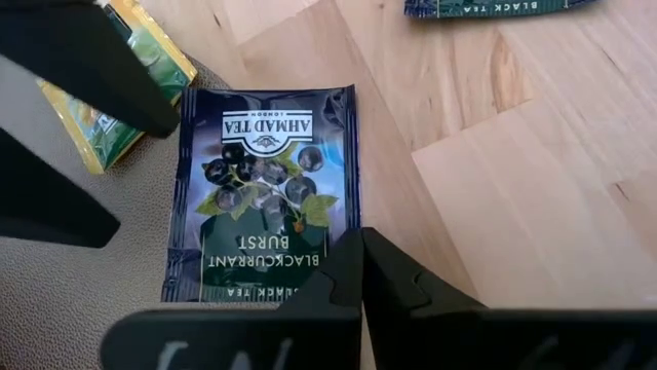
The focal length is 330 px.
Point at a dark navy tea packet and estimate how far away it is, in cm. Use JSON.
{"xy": [265, 198], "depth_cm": 10.4}
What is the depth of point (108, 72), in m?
0.07
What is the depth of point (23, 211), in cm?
8.7
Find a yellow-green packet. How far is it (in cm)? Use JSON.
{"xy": [104, 137], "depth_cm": 13.3}
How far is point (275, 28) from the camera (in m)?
0.13
